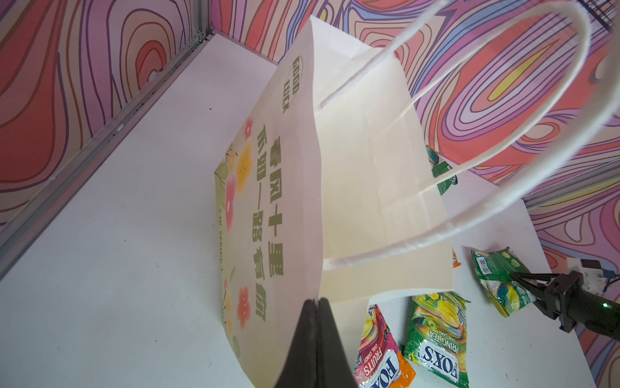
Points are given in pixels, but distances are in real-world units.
(1) What is the Euclidean distance between point (163, 204) and point (232, 50)? Tell me briefly.
Solution: About 39.2 cm apart.
(2) What distance is point (232, 50) from the camera at? Tell me briefly.
Solution: Maybe 52.1 cm.
(3) Would you say point (163, 204) sits under 60 cm away from the camera? Yes or no?
Solution: yes
(4) Would you say point (225, 72) is behind point (303, 329), depth-wise, from the camera's view? Yes or no?
Solution: yes
(5) Of point (534, 347) and point (276, 144), which lies nearer to the camera? Answer in a sentence.
Solution: Point (276, 144) is closest.
(6) What's the camera depth reading for point (150, 298)? Answer in a sentence.
Solution: I'd say 26.9 cm.
